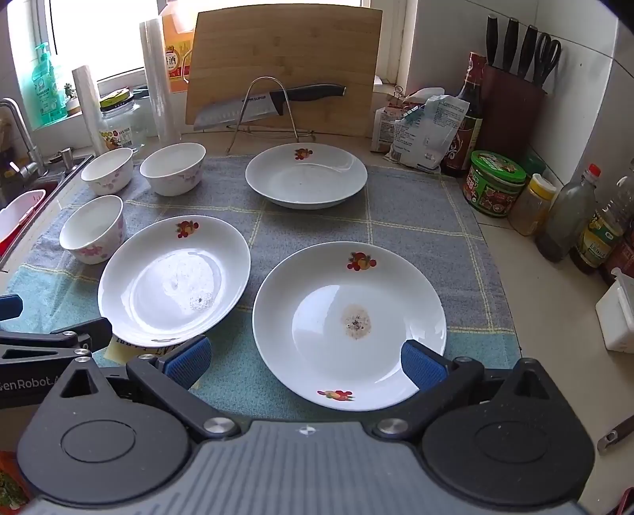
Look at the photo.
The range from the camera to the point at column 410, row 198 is 43.7 cm.
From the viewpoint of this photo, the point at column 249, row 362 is 26.6 cm away.
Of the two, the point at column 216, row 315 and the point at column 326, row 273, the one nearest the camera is the point at column 216, row 315.
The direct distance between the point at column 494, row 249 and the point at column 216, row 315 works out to 38.5 cm.
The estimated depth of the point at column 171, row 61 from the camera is 47.1 cm.
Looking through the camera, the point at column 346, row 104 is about 44.6 cm away.
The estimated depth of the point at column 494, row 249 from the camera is 37.3 cm.
